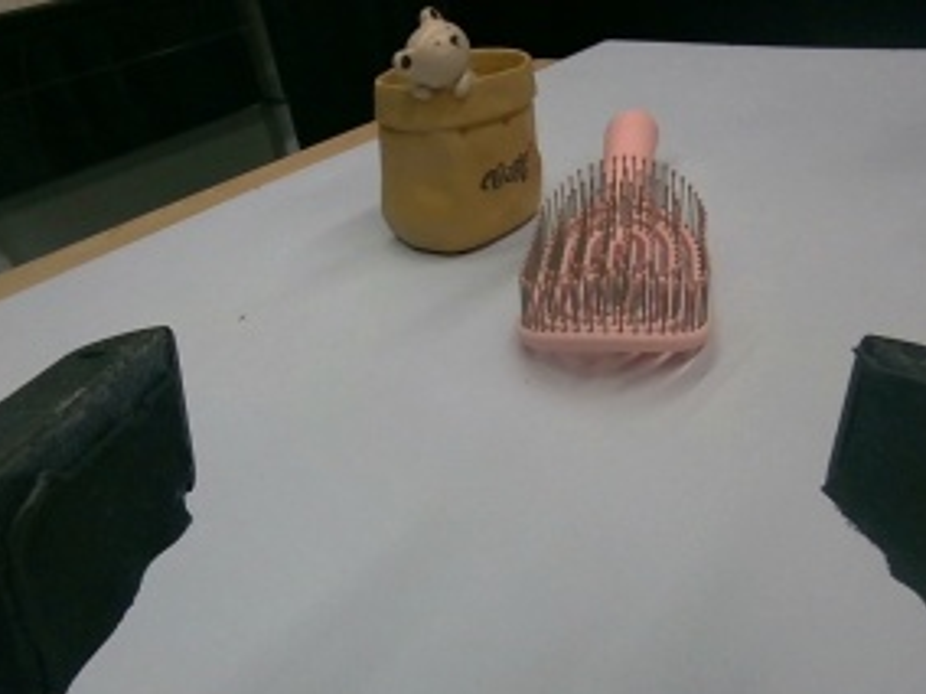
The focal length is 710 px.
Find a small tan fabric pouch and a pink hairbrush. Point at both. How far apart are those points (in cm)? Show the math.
Small tan fabric pouch: pixel (454, 151), depth: about 32.1 cm
Pink hairbrush: pixel (617, 259), depth: about 26.5 cm
Difference in the image plane: about 8.5 cm
Depth difference = 32.1 - 26.5 = 5.6 cm
Distance = sqrt(difference in the image plane^2 + depth difference^2) = sqrt(8.5^2 + 5.6^2) = 10.2 cm
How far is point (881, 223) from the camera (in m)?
0.324
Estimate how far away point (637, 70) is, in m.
0.591
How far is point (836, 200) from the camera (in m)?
0.348
